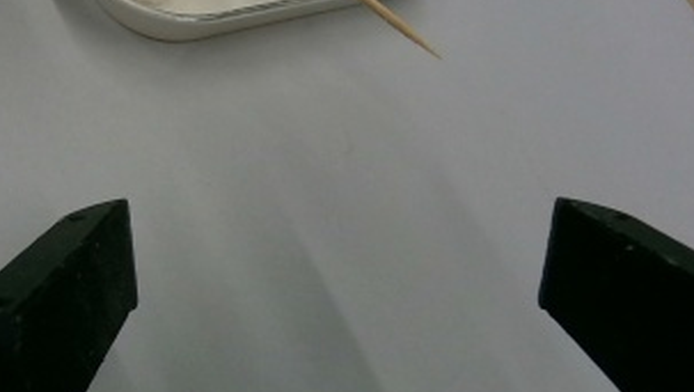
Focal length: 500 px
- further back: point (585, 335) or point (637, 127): point (637, 127)
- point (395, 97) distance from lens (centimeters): 18.8
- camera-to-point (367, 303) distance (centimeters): 14.9
